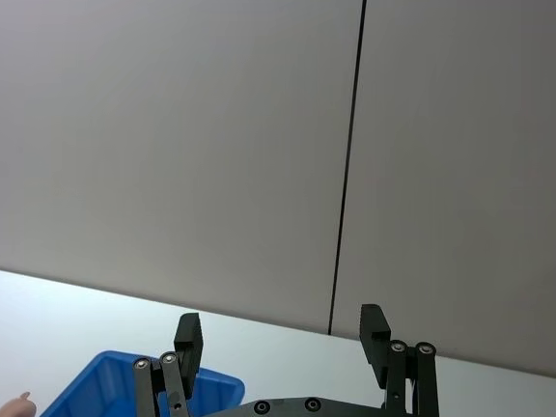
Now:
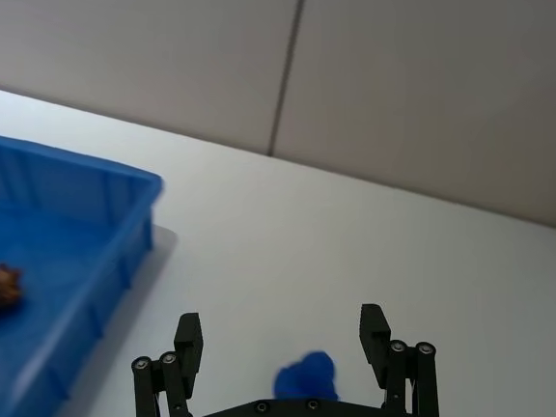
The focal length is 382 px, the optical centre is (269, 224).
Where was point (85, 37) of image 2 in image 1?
[179, 254]
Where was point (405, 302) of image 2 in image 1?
out of view
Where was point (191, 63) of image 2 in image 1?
[259, 266]
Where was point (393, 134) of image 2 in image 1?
[436, 310]
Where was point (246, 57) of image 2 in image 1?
[302, 260]
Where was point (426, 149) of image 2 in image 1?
[470, 321]
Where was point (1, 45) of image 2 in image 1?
[119, 263]
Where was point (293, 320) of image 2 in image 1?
out of view
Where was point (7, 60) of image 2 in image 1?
[122, 272]
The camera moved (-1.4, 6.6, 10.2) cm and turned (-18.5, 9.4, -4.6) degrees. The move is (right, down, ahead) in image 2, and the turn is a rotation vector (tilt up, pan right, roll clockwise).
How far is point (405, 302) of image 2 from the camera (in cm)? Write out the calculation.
Match in image 1: out of view, so can't triangulate
Estimated depth ≈ 35.8 cm
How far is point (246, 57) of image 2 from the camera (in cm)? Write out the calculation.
Match in image 1: (302, 260)
Lens distortion: small
Corrected for the turn = (302, 260) rotated by (18.5, -9.4, 4.6) degrees = (241, 135)
Disparity in y = 135 - 57 = 78 px
Pixels from centre = 135 - 224 = -89 px
Depth = (focal length · move down - pixels from centre · move ahead) / disparity = (382 · 6.6 - (-89) · 10.2) / 78 = (2521.2 - (-907.8)) / 78 = 3429 / 78 = 44.0 cm
